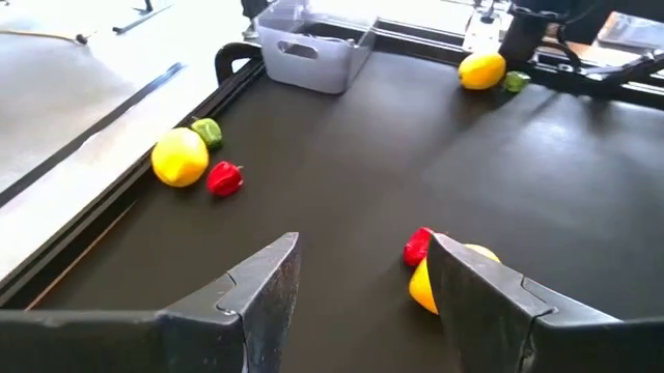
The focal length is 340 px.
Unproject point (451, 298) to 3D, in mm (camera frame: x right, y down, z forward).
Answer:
(30, 28, 87)

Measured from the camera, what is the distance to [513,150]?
0.419m

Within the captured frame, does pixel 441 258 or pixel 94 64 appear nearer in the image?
pixel 441 258

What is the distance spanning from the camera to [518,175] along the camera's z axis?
390mm

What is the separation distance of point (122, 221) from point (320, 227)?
193 mm

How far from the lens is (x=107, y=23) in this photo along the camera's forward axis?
2484 millimetres

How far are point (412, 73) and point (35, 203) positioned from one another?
63.55 inches

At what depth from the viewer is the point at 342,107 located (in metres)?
0.462

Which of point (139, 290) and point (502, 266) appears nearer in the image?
point (502, 266)

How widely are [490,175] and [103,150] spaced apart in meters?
1.779

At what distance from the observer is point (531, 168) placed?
399mm

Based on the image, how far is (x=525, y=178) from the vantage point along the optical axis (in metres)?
0.388

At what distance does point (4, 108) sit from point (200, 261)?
227.8 cm

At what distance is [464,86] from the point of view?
506 millimetres

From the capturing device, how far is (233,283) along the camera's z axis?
0.070m

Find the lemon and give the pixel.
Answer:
[423,288]

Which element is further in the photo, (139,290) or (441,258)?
(139,290)

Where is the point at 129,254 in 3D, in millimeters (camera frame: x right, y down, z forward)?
(-188, 59, 304)
